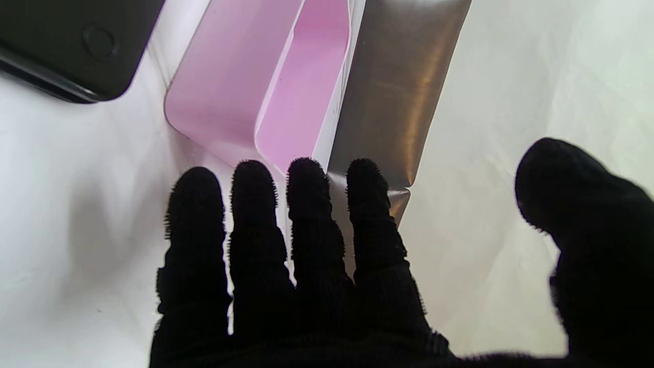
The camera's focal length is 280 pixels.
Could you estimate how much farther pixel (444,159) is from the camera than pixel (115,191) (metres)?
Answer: 0.393
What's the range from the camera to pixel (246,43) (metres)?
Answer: 0.151
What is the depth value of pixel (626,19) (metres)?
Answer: 0.443
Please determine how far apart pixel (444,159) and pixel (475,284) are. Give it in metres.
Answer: 0.249
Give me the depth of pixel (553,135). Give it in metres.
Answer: 0.482
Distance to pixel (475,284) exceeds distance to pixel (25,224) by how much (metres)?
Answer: 0.423
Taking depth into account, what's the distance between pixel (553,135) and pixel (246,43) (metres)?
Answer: 0.551
